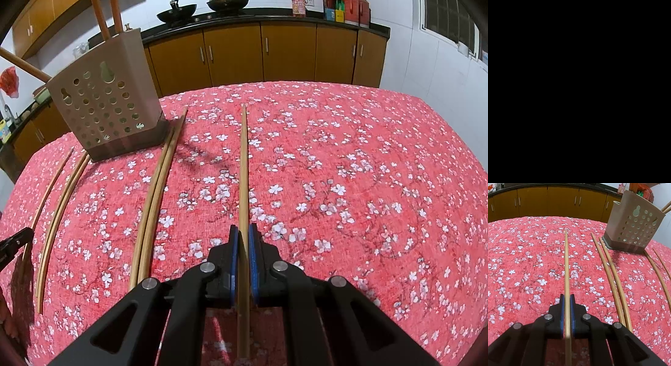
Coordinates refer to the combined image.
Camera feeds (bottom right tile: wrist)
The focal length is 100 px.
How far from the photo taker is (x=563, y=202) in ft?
3.252

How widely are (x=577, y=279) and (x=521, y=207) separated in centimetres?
132.7

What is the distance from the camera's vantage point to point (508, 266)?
0.457ft

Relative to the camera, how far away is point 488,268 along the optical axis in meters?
0.126

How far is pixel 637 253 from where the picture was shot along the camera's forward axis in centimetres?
24.7

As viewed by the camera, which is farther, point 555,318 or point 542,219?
point 542,219

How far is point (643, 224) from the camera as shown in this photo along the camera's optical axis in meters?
0.173

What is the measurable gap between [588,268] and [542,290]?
0.280 ft

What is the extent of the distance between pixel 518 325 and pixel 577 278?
0.361 ft

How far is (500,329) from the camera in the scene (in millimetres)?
80

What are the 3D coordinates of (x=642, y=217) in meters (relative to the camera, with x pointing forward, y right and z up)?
(0.158, 0.138, 0.117)

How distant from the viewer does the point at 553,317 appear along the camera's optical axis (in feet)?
0.245

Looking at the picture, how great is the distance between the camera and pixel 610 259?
0.192 meters

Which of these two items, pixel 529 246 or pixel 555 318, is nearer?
pixel 555 318

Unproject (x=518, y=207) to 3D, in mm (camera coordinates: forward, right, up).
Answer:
(879, -734, 852)

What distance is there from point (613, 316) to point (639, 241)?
0.654ft

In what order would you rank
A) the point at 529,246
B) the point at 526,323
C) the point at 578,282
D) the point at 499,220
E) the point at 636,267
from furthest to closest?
the point at 499,220, the point at 636,267, the point at 529,246, the point at 578,282, the point at 526,323
